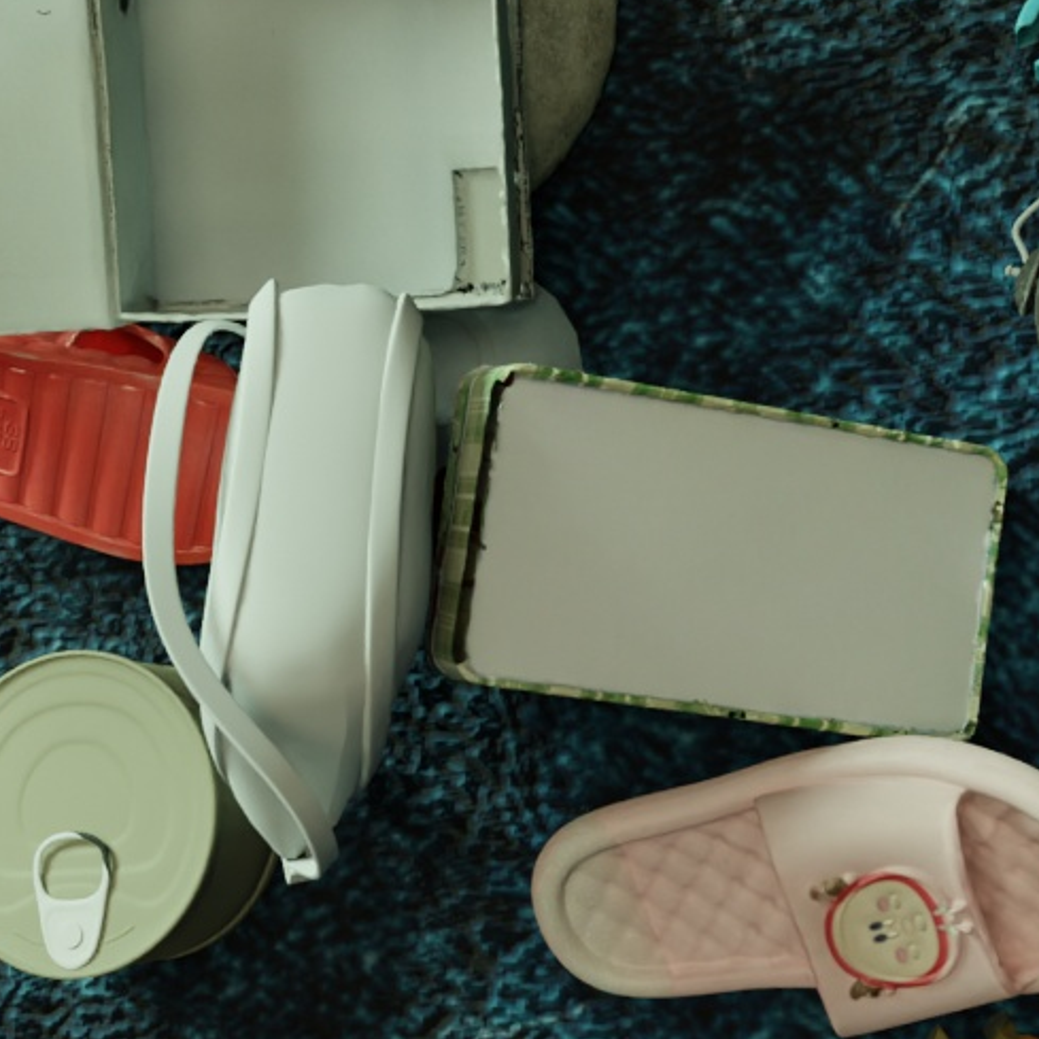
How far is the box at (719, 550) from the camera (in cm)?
70.2
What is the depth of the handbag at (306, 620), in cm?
72.1
